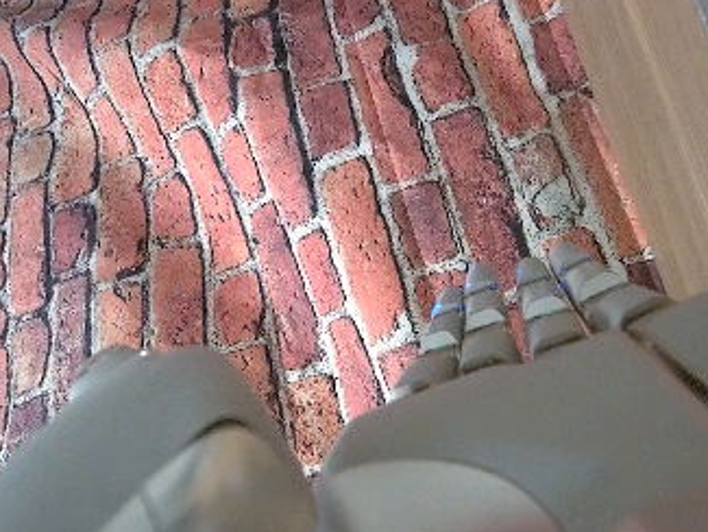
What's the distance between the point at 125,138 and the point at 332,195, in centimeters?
37.0 cm.
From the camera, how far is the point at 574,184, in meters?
0.486 m.
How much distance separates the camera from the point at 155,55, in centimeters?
66.4 cm.
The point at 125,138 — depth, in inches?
28.6 in.
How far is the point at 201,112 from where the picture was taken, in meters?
0.636 m.
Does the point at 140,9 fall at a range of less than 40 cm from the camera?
Nope.
